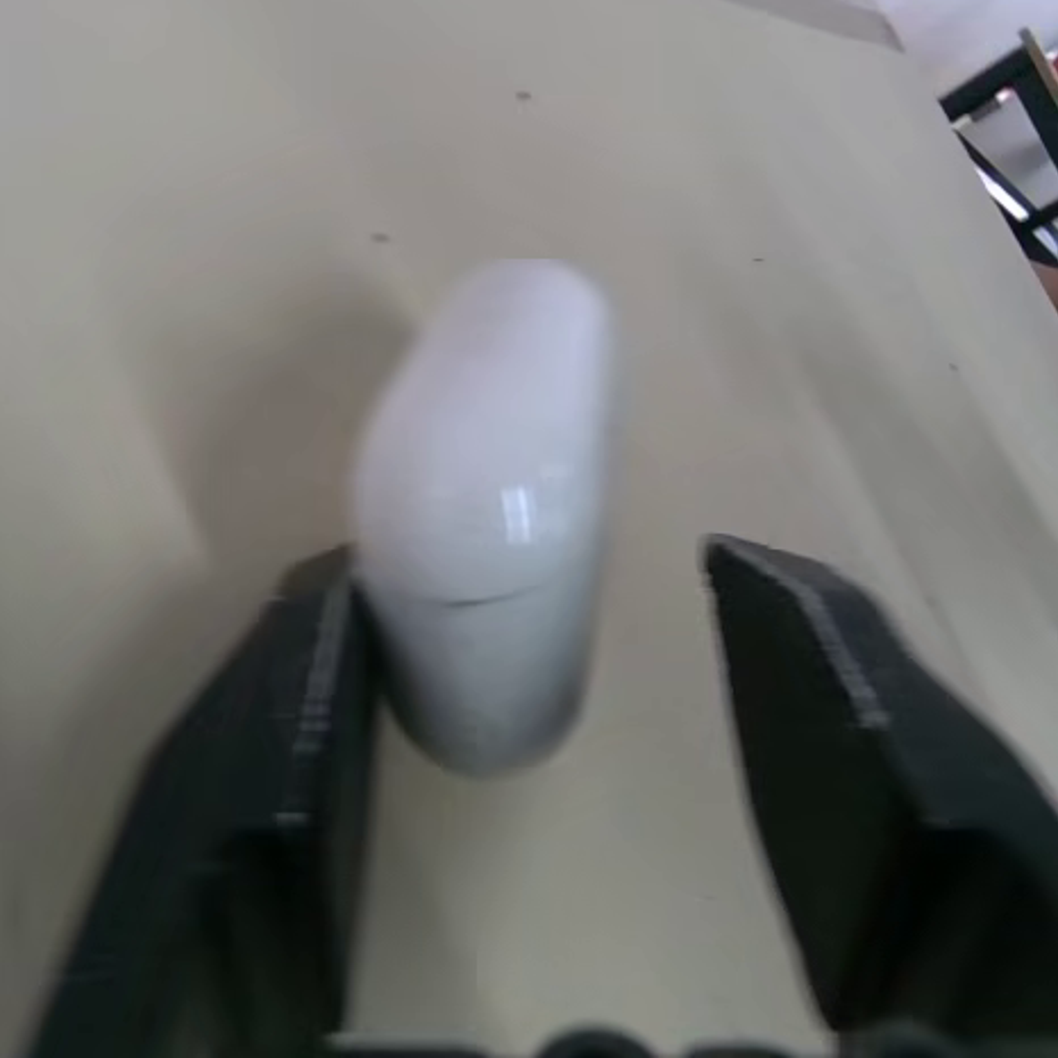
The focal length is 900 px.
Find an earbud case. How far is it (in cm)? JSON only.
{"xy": [482, 516], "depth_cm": 7.7}
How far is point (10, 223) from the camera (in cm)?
9.8
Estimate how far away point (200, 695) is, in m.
0.08
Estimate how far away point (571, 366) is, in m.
0.09
